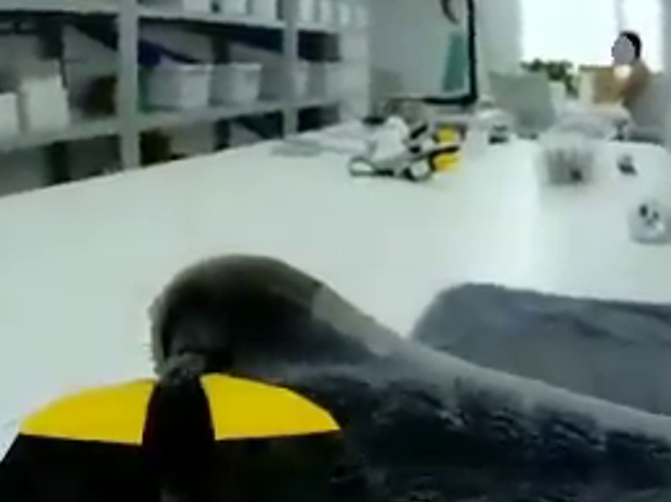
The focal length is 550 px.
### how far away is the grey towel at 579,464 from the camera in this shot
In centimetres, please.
approx. 10.4 cm

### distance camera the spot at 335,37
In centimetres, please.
approx. 474.3 cm

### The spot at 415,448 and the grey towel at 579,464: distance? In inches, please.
approx. 1.5 in

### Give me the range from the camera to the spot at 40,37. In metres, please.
approx. 2.440 m

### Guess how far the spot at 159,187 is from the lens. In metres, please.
approx. 0.989 m

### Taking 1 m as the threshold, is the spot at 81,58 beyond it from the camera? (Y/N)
Y

